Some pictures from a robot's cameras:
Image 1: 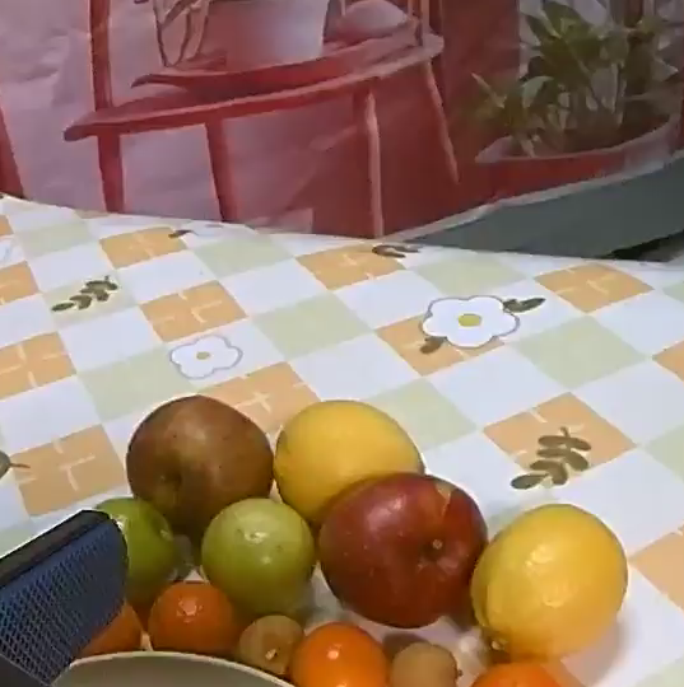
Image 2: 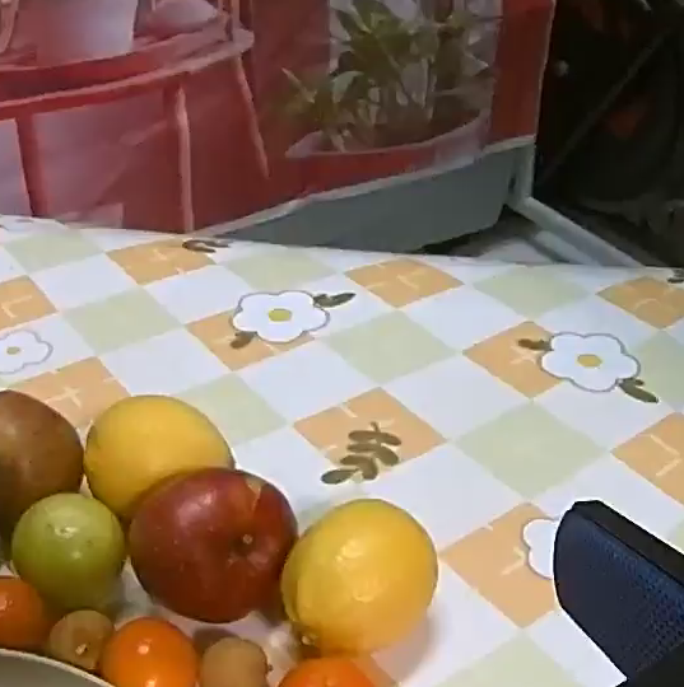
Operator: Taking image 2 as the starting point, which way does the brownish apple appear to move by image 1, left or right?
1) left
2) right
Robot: 2)
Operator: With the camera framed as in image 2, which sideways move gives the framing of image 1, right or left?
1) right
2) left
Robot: 2)
